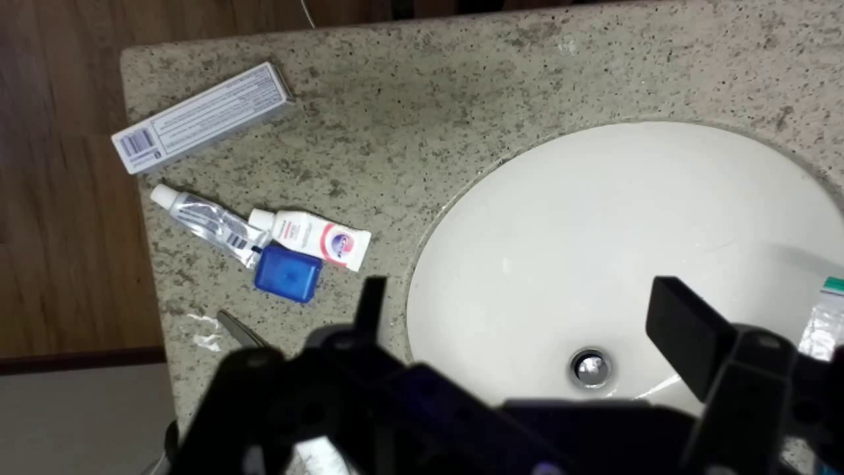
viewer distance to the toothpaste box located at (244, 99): 0.386 m
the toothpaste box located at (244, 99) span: 0.146 m
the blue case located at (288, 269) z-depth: 0.415 m
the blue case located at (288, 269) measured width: 0.051 m
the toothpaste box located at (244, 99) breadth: 0.038 m
